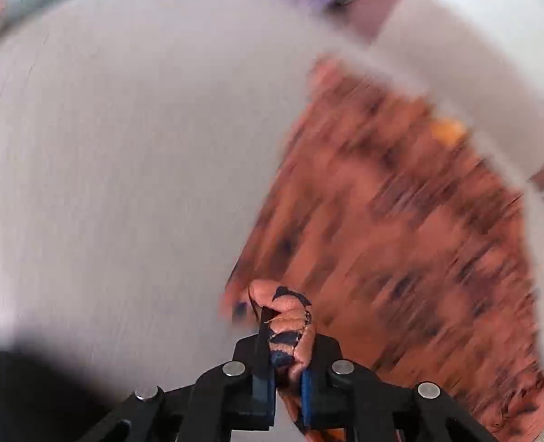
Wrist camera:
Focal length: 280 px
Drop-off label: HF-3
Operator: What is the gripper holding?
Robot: The gripper is pinching a bunched-up bit of orange and dark patterned cloth.
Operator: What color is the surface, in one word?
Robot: Grey
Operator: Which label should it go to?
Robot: It should go to HF-3.
Operator: Would you say the spot at pixel <126, 56> or the point @ <100, 155> is farther from the camera? Use a full sentence.
Robot: As for the spot at pixel <126, 56> and the point @ <100, 155>, the farther away is the spot at pixel <126, 56>.
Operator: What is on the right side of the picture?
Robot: A reddish-orange cloth with dark patches
